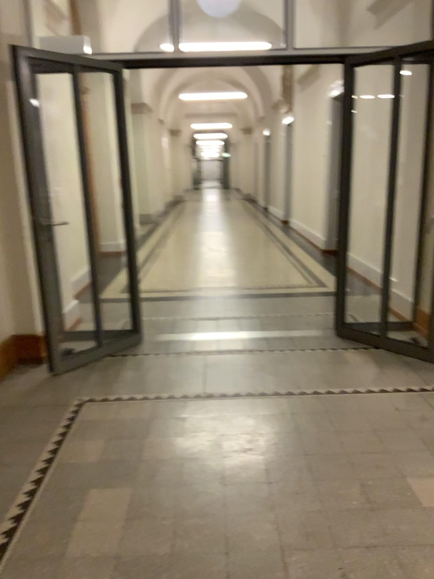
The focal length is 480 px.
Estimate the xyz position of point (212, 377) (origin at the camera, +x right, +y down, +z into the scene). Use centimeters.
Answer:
(-2, 62, 320)

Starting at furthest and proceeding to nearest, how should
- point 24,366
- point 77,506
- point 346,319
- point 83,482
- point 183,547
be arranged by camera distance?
point 346,319
point 24,366
point 83,482
point 77,506
point 183,547

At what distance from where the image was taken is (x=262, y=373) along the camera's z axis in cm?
326

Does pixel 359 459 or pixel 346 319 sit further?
pixel 346 319

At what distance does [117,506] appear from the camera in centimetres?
202

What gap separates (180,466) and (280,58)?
2936mm

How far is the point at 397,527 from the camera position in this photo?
1.86 m

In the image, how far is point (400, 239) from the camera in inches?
169

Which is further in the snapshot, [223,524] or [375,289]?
[375,289]

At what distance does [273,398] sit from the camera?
2.91 m

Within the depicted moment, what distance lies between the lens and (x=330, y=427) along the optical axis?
257cm

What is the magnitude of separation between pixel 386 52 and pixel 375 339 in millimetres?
2021

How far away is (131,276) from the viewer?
382 cm

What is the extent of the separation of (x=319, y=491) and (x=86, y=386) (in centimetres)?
168

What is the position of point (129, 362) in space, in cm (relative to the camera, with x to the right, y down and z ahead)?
(-63, 57, 350)

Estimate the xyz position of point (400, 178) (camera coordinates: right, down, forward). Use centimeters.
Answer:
(159, -90, 418)

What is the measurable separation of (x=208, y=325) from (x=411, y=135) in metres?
2.31

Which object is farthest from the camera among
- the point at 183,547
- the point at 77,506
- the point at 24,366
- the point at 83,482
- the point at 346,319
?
the point at 346,319

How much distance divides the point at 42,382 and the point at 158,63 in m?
2.40

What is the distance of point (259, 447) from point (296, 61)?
278cm

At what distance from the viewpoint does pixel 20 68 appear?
11.1ft

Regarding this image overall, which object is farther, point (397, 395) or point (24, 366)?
point (24, 366)

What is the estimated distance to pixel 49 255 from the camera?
317 centimetres
